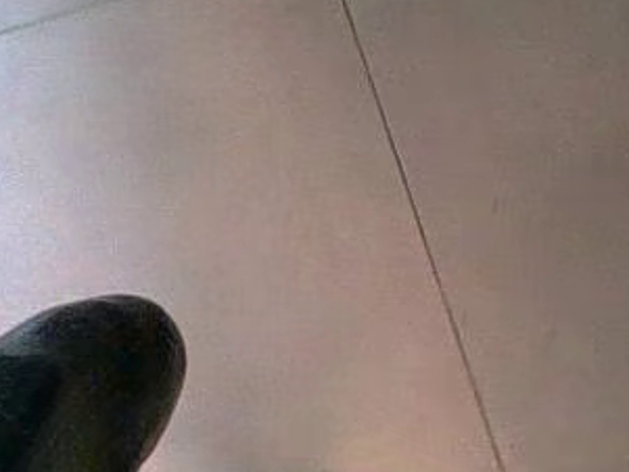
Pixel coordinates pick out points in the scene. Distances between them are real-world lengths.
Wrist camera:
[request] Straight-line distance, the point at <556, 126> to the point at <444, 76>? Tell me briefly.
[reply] About 0.095 m.
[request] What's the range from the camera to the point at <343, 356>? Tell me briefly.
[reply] Roughly 0.630 m from the viewpoint.
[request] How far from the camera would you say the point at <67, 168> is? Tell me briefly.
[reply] It's about 0.660 m away.
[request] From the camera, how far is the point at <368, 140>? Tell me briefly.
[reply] The camera is 0.650 m from the point at <368, 140>.
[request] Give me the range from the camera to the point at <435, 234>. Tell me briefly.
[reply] That's 0.638 m.
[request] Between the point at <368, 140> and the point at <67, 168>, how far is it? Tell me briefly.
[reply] Estimated: 0.232 m.
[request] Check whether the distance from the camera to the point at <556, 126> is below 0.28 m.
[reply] No.
